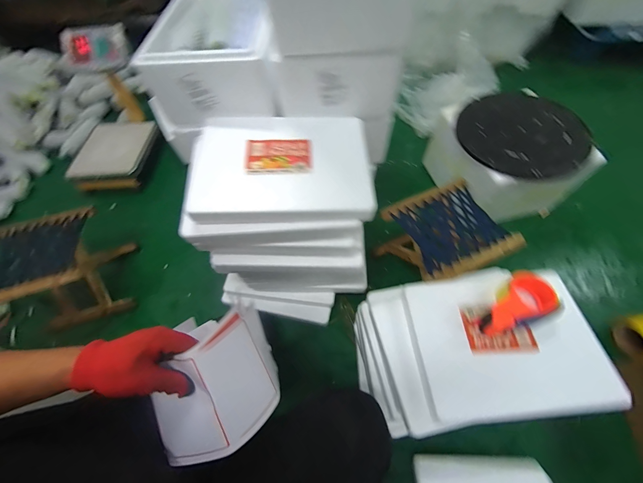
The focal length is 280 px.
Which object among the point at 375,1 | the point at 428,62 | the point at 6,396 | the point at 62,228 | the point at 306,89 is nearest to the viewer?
the point at 6,396

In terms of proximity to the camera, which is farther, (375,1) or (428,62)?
(428,62)

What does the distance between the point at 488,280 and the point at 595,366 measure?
214 mm

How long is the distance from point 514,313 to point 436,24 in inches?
55.16

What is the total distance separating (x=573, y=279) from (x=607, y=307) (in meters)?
0.114

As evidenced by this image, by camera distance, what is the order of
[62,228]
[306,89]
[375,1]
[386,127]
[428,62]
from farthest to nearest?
[428,62] → [62,228] → [386,127] → [306,89] → [375,1]

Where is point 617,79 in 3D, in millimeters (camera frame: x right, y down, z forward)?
(1720, -942, 1605)

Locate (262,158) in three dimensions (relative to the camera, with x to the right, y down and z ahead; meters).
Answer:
(-0.120, -0.168, 0.557)

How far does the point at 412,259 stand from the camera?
0.822 meters

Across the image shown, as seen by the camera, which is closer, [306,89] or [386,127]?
[306,89]

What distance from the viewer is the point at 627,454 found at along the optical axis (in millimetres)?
617

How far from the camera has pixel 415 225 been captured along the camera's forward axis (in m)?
0.748

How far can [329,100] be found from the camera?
0.597m

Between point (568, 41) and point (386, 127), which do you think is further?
point (568, 41)

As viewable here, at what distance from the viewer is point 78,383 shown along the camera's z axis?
0.304 metres

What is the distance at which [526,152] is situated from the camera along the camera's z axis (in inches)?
32.32

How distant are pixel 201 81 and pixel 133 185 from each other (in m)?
0.808

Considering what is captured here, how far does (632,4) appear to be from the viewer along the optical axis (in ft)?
4.298

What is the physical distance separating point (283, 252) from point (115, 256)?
2.406 feet

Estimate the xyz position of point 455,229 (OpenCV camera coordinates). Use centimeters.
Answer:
(37.1, -3.4, 76.4)

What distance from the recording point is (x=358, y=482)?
44.3 cm

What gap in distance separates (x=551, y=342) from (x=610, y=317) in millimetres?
523

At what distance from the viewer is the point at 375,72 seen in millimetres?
558
